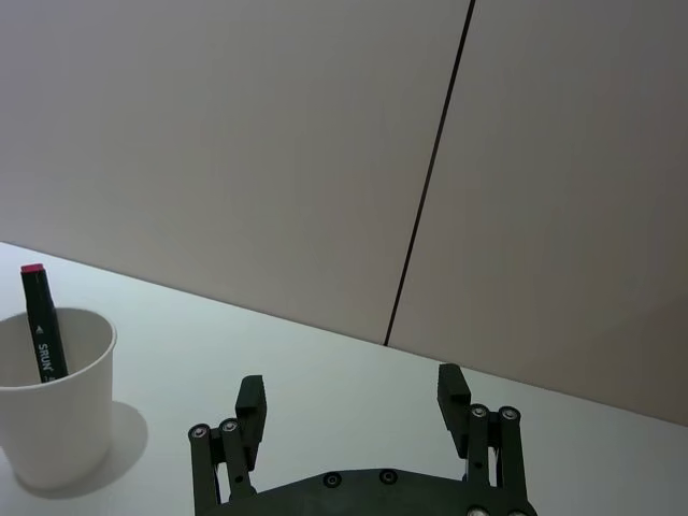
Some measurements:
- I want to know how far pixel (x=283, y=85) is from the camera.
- roughly 42.3 centimeters
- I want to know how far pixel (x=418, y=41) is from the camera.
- roughly 37.9 centimeters
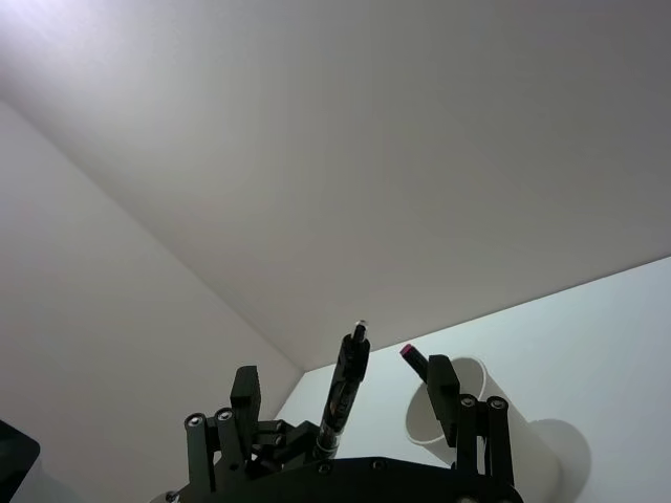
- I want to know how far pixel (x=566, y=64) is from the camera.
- roughly 36.5 centimeters
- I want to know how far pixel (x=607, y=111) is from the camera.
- roughly 37.2 centimeters
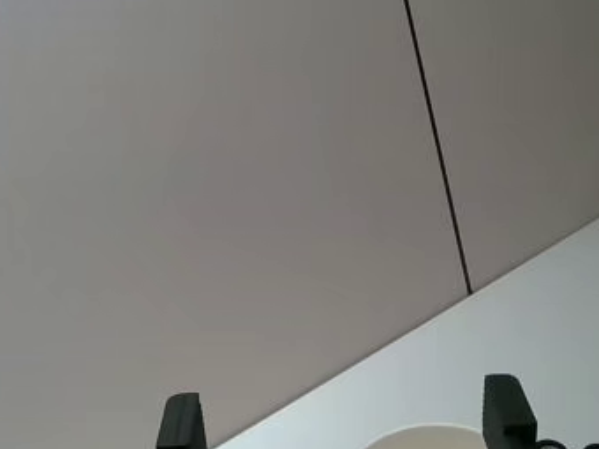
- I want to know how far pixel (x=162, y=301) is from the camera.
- roughly 50.1 centimeters
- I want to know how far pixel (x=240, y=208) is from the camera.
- roughly 51.3 centimeters
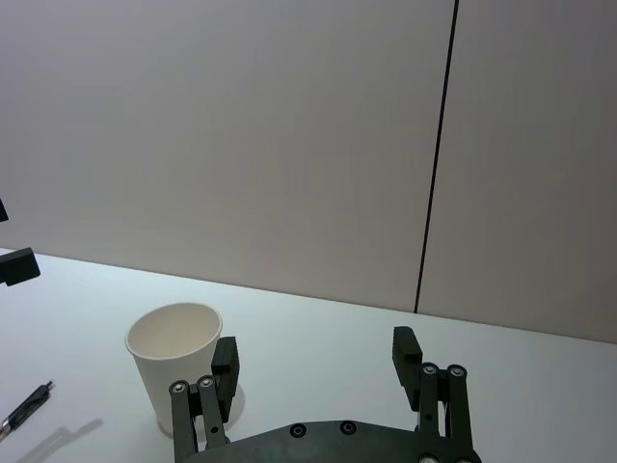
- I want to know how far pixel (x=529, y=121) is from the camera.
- roughly 42.5 centimeters
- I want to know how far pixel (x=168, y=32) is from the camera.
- roughly 49.9 centimeters
